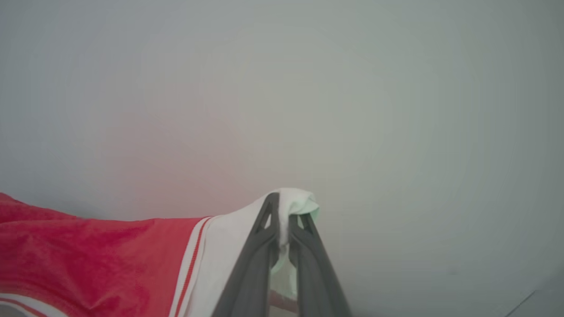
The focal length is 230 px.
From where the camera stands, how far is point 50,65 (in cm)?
23.2

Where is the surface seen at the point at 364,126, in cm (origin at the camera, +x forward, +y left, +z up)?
(20.7, -7.4, 2.9)

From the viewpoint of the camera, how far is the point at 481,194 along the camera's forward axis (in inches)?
8.58

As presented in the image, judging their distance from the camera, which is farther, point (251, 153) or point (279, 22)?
point (251, 153)

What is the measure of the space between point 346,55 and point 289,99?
5.9 cm

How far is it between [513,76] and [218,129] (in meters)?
0.25

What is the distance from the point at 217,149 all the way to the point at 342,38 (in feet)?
0.52

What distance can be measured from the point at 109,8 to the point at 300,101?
0.611 feet

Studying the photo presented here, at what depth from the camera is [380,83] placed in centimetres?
18.7

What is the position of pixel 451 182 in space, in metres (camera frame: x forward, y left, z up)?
(0.217, -0.164, -0.023)

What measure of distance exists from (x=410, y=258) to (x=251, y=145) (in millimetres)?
238

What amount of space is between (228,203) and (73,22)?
0.776ft

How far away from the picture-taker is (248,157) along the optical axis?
0.803 ft

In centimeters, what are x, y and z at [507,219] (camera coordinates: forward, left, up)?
(22.5, -23.1, -6.2)

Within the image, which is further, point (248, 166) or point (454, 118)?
point (248, 166)

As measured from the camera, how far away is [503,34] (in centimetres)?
15.6

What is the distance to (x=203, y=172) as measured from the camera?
0.876ft

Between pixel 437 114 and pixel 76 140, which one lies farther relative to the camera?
pixel 76 140

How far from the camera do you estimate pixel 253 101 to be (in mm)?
214

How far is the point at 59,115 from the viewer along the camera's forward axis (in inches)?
10.35

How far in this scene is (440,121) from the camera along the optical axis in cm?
19.3
